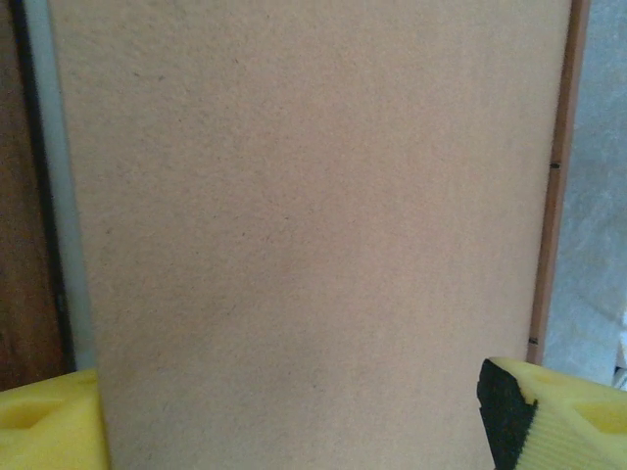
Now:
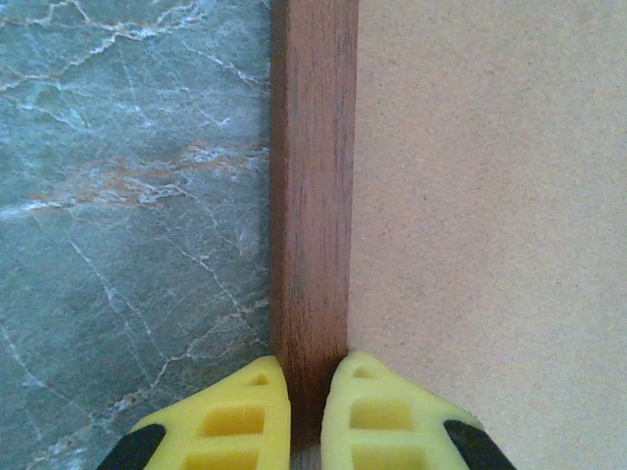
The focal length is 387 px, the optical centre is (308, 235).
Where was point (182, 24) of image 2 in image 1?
out of view
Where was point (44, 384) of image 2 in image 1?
out of view
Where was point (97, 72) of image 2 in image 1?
out of view
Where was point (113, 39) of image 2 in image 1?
out of view
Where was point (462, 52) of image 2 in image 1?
out of view
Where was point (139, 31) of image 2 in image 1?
out of view
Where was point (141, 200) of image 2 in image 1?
out of view
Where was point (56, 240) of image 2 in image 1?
out of view
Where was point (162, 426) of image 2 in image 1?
on the gripper
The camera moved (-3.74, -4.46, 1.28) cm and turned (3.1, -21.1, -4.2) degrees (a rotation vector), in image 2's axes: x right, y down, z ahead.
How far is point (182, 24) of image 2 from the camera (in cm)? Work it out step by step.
Match in image 1: out of view, so can't triangulate
Depth by eye ≈ 8.1 cm
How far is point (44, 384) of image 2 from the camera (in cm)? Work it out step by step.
Match in image 1: out of view, so can't triangulate
Depth by eye ≈ 8.4 cm
